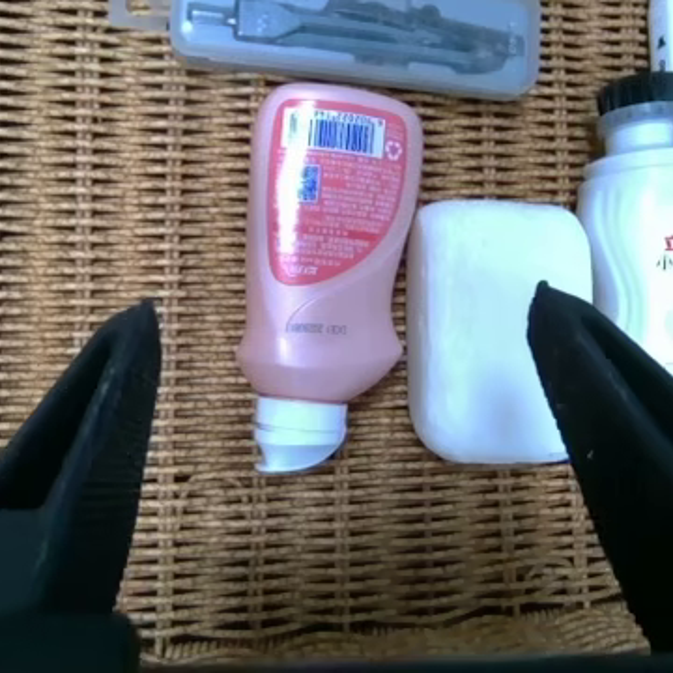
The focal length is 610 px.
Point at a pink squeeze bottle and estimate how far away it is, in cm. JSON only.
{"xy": [337, 133], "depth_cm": 18.4}
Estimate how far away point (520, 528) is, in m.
0.217
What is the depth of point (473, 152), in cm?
22.3
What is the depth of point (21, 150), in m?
0.198
